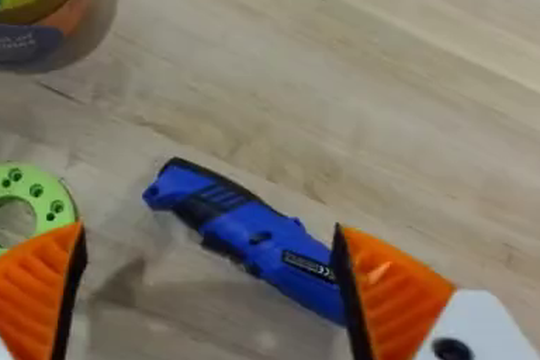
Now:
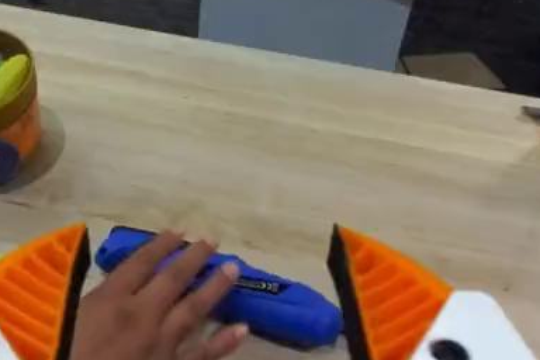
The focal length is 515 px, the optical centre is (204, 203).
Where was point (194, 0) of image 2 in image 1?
out of view
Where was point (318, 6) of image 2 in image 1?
out of view
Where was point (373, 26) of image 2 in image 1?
out of view
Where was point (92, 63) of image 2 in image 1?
out of view
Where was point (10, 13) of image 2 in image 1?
out of view
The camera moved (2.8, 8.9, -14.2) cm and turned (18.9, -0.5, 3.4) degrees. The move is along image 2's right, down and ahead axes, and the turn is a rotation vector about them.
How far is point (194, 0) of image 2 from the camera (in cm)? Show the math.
Same point in image 1: out of view, so can't triangulate
Depth: about 219.3 cm
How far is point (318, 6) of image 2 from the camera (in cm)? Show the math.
Same point in image 1: out of view, so can't triangulate
Depth: about 172.6 cm
